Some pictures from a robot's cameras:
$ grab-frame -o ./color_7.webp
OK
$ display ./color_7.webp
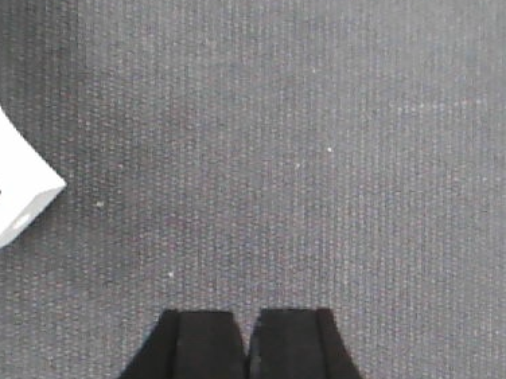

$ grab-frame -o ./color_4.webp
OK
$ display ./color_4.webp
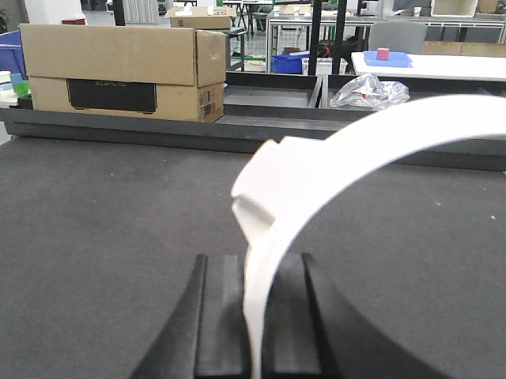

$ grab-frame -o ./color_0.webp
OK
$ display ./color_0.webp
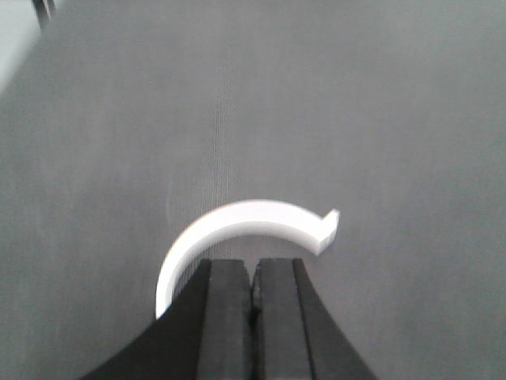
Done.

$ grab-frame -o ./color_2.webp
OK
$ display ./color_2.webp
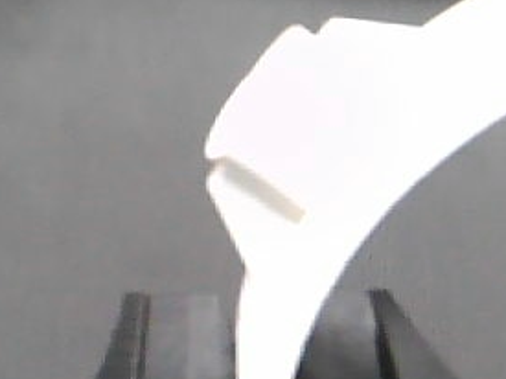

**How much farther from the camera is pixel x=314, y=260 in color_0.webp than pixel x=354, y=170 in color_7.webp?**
5.6in

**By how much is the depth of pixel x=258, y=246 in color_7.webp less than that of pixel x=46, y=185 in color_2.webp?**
16.4in

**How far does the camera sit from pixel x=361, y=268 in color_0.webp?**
14.1in

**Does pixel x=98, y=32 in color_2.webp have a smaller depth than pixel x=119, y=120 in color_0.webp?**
no

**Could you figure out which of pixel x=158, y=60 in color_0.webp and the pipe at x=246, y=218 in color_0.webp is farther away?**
pixel x=158, y=60 in color_0.webp

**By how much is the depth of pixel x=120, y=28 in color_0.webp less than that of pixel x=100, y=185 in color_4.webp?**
10.4in

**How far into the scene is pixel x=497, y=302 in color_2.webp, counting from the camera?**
21.9in

